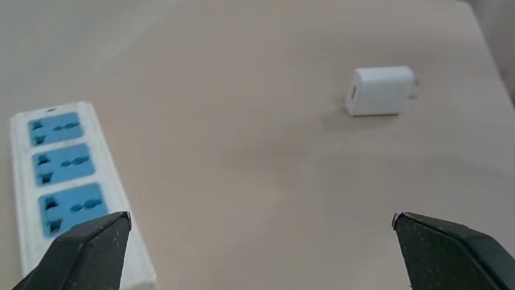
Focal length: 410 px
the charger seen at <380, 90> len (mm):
55
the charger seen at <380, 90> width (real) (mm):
38
